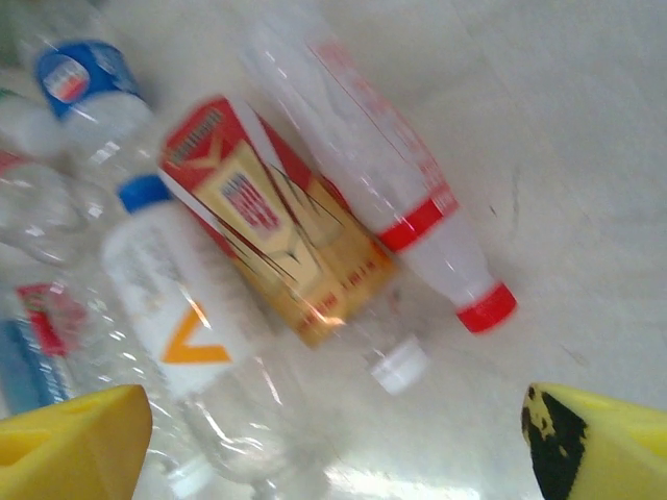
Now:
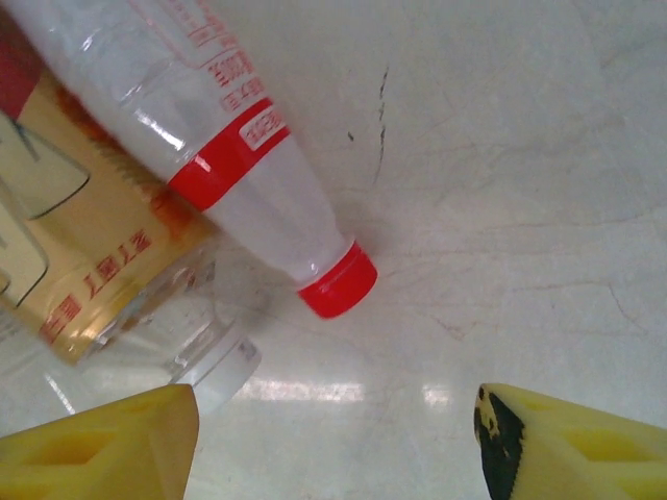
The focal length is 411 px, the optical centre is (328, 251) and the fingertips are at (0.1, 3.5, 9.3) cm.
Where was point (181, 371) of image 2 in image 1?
[380, 361]
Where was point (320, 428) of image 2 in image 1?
[465, 433]
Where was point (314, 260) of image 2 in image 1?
[470, 291]
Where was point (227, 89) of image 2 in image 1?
[426, 177]
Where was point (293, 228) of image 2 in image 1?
[457, 267]
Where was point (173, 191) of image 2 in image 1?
[381, 239]
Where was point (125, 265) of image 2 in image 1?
[363, 278]
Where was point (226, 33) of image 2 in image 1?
[425, 146]
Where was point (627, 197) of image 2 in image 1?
out of view
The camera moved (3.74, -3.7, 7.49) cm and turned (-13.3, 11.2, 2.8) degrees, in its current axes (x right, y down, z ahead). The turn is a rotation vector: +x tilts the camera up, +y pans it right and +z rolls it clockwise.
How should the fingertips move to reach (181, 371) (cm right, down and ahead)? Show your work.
Match in image 1: (380, 361)
Lens distortion: small
Without the rotation = (380, 361) rotated by (13.3, -11.2, -2.8) degrees = (301, 262)
Shift in x = 301 - 181 = 120 px
Pixels from centre = 301 - 328 = -27 px
Depth = (focal length · move right - pixels from centre · move ahead) / shift = (411 · 3.74 - (-27) · 7.49) / 120 = (1537.14 - (-202.23)) / 120 = 1739.37 / 120 = 14.5 cm
Right of the camera = (x - centre x) · depth / focal length = (181 - 328) · 14.5 / 411 = -5.2 cm
Down from the camera = (y - centre y) · depth / focal length = (371 - 251) · 14.5 / 411 = 4.2 cm
Offset = (right, down, depth) - fingertips = (-5.2, 4.2, 14.5) - (0.1, 3.5, 9.3) = (-5.3, 0.7, 5.2) cm
Between the fingers? no
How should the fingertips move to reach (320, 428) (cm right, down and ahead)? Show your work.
Match in image 1: (465, 433)
Lens distortion: small
Without the rotation = (465, 433) rotated by (13.3, -11.2, -2.8) degrees = (379, 318)
Shift in y = 318 - 428 = -110 px
Pixels from centre = 318 - 251 = 67 px
Depth = (focal length · move down - pixels from centre · move ahead) / shift = (411 · (-3.7) - 67 · 7.49) / (-110) = (-1520.7 - 501.83) / (-110) = -2022.53 / (-110) = 18.4 cm
Right of the camera = (x - centre x) · depth / focal length = (320 - 328) · 18.4 / 411 = -0.4 cm
Down from the camera = (y - centre y) · depth / focal length = (428 - 251) · 18.4 / 411 = 7.9 cm
Offset = (right, down, depth) - fingertips = (-0.4, 7.9, 18.4) - (0.1, 3.5, 9.3) = (-0.5, 4.4, 9.1) cm
Between the fingers? no
